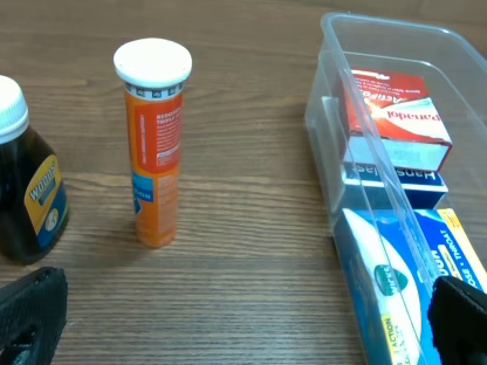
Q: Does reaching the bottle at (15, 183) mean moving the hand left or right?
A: left
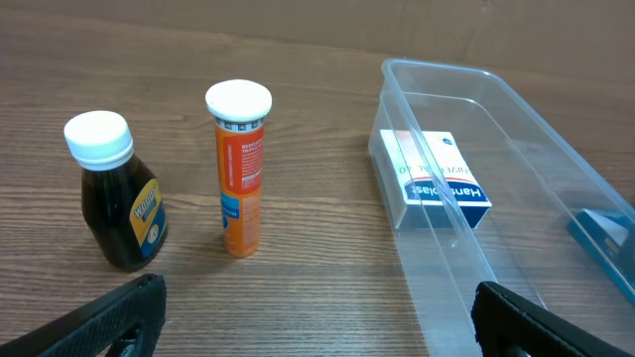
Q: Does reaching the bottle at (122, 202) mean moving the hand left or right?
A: left
